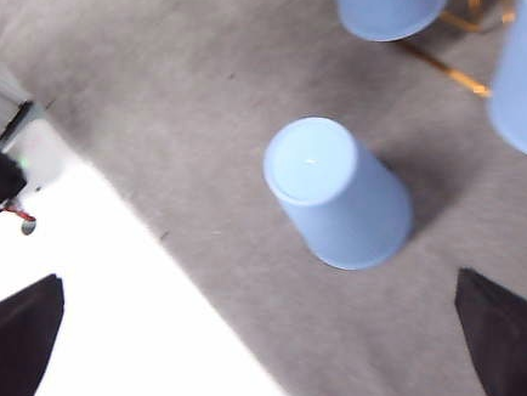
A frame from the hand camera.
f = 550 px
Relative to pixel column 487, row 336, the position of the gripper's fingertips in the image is higher.
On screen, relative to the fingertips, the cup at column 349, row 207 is higher.
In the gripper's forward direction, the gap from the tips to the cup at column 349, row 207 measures 0.184 m.
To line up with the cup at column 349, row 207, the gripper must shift right.
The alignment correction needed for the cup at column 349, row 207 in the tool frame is 0.052 m right and 0.071 m down.
